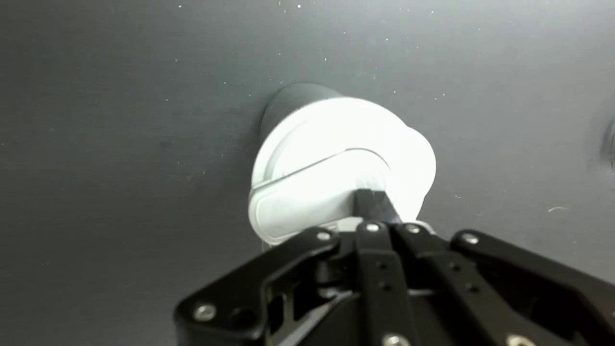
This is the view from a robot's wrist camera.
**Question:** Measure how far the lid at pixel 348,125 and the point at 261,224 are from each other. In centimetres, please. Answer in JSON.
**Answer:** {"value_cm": 6.6}

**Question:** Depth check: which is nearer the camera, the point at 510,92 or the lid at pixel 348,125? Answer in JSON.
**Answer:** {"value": "lid at pixel 348,125"}

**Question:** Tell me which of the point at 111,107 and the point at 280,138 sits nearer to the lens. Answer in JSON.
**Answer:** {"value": "point at 280,138"}

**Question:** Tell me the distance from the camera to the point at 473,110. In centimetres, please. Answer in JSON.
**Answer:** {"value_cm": 41.7}

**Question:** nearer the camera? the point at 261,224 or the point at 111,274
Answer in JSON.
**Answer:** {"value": "point at 261,224"}

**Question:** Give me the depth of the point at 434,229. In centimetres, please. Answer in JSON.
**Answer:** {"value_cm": 45.9}

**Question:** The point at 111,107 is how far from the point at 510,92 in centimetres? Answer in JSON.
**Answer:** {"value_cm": 45.2}

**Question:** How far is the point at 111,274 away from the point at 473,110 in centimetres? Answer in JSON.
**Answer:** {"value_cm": 48.1}

